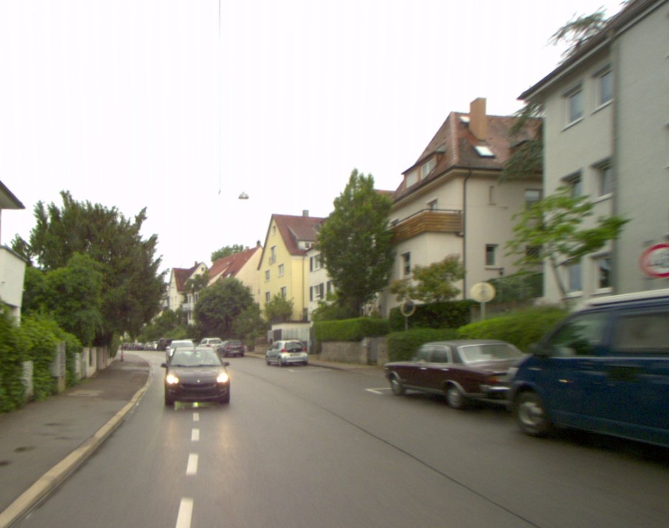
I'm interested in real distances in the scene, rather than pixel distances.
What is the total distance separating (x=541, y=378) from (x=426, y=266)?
19603 millimetres

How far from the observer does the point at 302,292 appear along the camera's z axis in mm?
57238

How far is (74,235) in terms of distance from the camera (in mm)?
21428

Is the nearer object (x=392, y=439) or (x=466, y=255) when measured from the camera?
(x=392, y=439)

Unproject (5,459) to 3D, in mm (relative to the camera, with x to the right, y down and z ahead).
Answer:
(-4473, 2609, 5569)

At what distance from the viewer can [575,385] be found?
23.5 ft

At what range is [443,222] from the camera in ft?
90.4

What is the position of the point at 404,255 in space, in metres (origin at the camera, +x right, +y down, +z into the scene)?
(3.53, -0.32, 29.86)

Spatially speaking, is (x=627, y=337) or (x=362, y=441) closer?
(x=627, y=337)

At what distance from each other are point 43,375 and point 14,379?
2.39 meters

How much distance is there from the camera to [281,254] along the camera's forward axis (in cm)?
6042

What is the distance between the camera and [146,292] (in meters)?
23.3

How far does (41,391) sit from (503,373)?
10.4m

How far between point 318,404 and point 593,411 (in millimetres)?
6785

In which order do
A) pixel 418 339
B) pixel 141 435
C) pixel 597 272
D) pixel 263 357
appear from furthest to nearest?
pixel 263 357, pixel 418 339, pixel 597 272, pixel 141 435

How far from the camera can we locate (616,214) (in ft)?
54.2

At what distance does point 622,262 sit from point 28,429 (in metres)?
16.0

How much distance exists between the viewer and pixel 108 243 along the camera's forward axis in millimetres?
22986

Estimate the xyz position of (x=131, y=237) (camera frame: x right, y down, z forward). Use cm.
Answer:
(-1072, -150, 2458)

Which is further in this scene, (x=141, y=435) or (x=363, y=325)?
(x=363, y=325)

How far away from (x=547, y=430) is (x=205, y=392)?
23.2 ft

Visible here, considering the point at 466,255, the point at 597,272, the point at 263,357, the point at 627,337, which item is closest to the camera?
the point at 627,337

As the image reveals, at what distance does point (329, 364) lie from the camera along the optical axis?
25.7 metres
